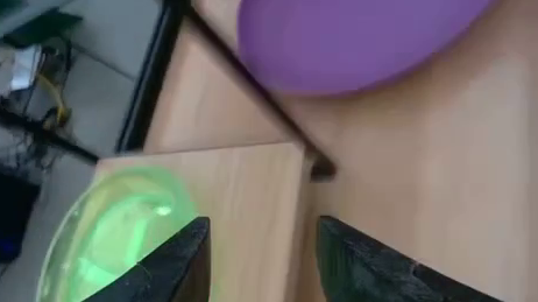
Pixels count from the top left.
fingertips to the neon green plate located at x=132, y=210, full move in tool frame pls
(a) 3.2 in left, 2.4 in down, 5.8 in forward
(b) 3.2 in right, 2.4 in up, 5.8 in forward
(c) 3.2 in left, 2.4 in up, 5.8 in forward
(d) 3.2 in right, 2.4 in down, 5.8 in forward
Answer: (a) 3.2 in left, 2.4 in down, 5.8 in forward
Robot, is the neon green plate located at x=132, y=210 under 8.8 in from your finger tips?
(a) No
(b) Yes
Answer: (b) Yes
